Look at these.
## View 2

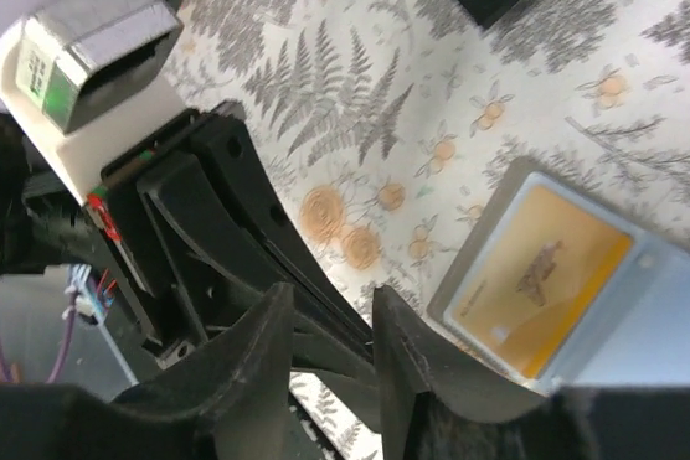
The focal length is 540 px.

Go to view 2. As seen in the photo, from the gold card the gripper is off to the left.
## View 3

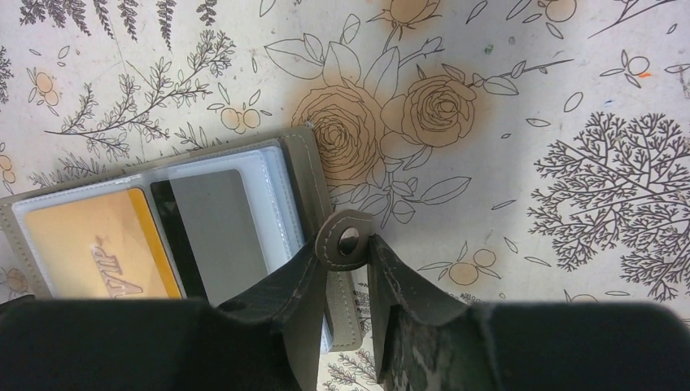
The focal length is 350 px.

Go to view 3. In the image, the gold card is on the left.
